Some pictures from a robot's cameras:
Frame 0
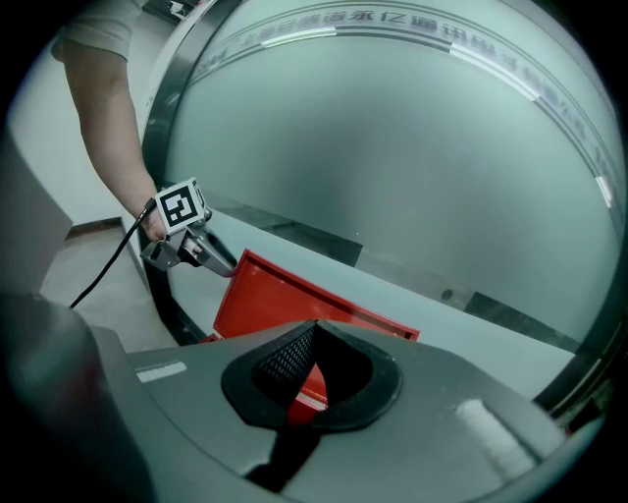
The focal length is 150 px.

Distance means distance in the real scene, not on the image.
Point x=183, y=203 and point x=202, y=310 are 492 millimeters apart.
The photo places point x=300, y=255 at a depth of 286 millimeters.
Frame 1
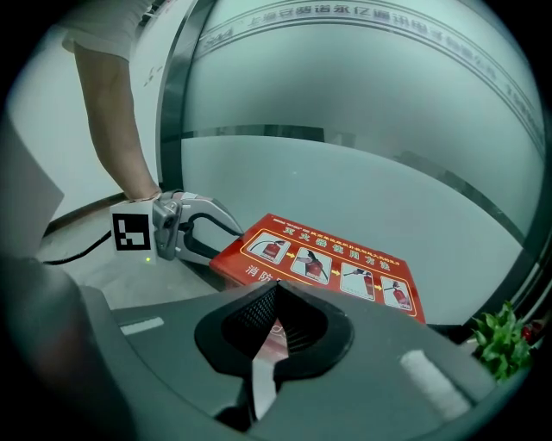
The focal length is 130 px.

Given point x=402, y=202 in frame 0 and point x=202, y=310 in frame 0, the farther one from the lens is point x=202, y=310 in frame 0.
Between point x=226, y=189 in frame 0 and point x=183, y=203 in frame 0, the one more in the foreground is point x=183, y=203 in frame 0.
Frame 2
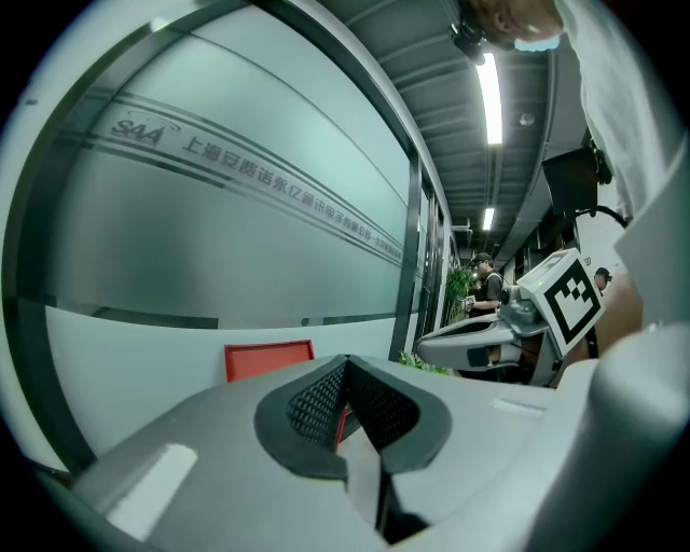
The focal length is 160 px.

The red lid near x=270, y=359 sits 555 millimeters from the camera.
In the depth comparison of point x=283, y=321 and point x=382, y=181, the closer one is point x=283, y=321.
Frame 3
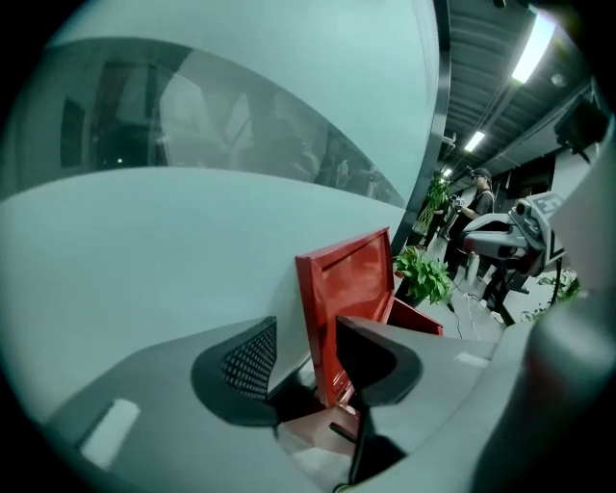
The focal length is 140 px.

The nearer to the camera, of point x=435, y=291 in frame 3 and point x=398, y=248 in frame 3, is point x=435, y=291 in frame 3.
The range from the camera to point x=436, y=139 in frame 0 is 155 millimeters.
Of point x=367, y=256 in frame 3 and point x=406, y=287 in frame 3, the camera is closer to point x=367, y=256 in frame 3.
